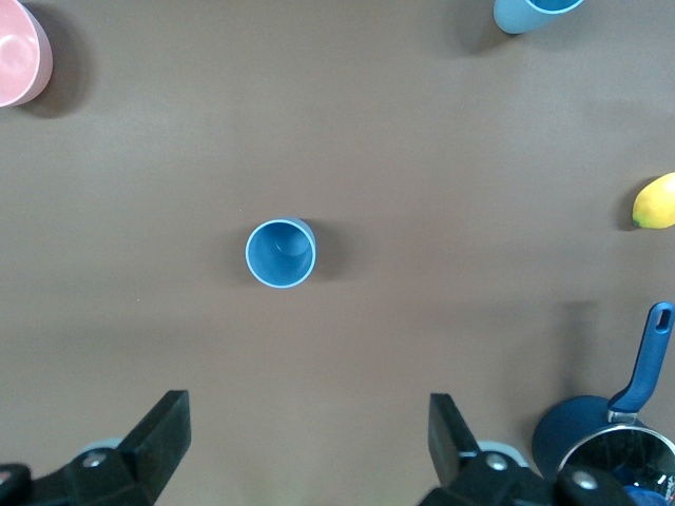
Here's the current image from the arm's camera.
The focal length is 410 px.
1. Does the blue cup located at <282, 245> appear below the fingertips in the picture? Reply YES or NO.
NO
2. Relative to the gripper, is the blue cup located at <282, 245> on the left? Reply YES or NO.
YES
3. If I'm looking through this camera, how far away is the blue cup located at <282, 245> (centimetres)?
55.6 cm
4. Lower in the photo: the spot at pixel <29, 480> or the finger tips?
the spot at pixel <29, 480>
